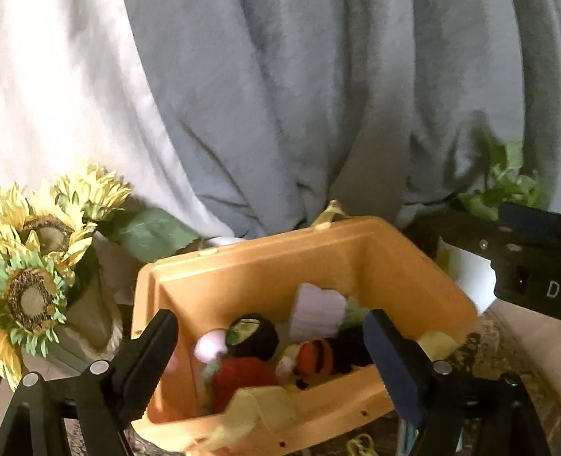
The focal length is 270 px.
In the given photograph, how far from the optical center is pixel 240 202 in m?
0.413

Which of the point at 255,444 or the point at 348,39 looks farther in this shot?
the point at 348,39

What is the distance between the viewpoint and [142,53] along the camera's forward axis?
27.5 cm

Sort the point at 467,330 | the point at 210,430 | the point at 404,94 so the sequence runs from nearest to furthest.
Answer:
the point at 210,430
the point at 467,330
the point at 404,94

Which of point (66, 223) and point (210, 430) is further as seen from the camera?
point (66, 223)

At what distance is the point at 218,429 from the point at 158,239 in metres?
0.217

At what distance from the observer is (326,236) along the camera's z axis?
0.320m

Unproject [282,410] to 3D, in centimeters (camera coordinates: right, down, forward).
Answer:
(0.2, 10.9, 13.6)

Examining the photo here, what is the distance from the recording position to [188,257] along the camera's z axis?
0.923 feet

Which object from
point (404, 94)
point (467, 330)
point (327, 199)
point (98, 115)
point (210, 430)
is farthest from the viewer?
point (327, 199)

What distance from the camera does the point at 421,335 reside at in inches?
9.98

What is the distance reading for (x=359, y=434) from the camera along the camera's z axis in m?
0.228

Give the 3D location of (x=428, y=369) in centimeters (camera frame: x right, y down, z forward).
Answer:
(4.7, 4.3, 6.7)

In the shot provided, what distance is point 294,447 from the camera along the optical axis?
21.2 cm

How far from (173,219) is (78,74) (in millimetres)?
219

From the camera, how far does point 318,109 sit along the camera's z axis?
31.2 cm

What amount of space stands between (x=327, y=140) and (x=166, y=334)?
314 millimetres

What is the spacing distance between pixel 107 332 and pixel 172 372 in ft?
0.330

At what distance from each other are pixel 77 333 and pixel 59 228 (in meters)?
0.103

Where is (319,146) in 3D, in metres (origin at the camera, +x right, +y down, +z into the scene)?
(0.051, -0.106, 0.343)

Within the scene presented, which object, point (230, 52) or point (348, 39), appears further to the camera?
point (348, 39)

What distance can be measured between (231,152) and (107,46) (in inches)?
9.01

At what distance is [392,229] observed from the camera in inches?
12.39
